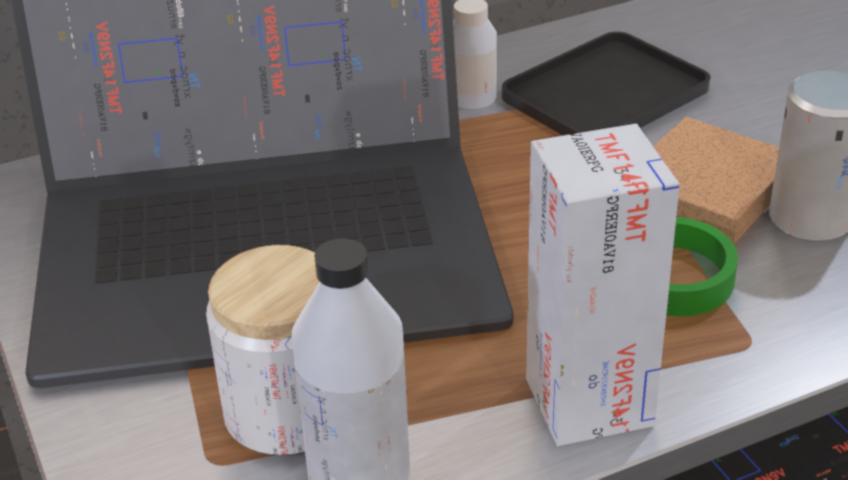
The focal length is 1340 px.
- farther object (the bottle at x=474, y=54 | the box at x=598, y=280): the bottle
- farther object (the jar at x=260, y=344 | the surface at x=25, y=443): the surface at x=25, y=443
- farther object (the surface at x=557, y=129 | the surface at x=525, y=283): the surface at x=557, y=129
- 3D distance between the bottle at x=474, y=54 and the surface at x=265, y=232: 27.0 centimetres
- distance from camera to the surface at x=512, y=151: 118.6 centimetres
